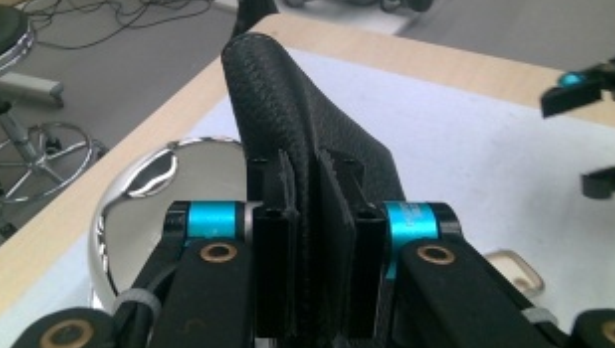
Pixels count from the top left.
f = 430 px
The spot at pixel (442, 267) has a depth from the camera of 73 millimeters.
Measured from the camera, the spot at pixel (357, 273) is 84 millimeters away.
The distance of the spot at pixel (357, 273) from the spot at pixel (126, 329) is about 43 millimeters.
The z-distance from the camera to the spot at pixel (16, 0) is 2116 millimeters.
